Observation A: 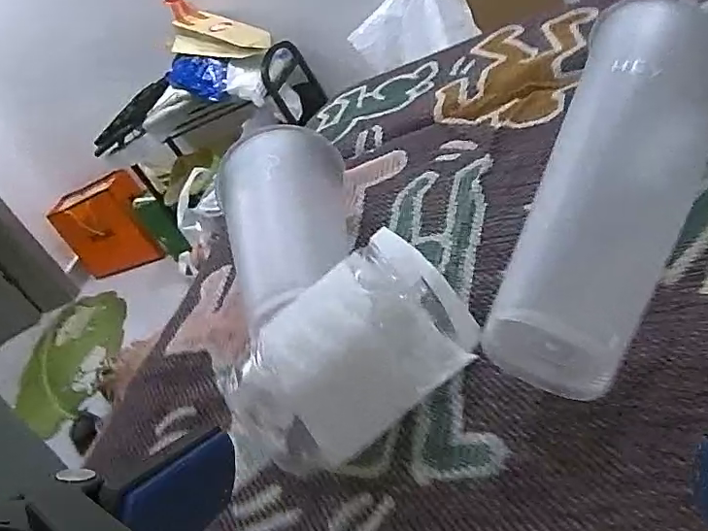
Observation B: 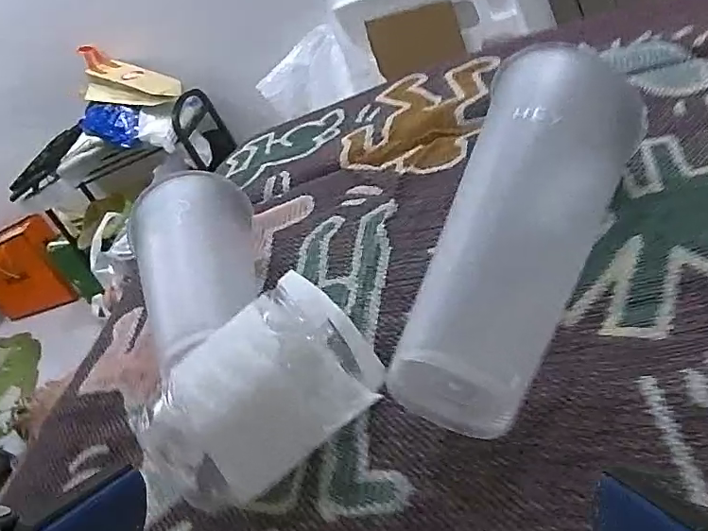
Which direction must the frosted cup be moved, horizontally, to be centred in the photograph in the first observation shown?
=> left
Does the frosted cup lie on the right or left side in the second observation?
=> right
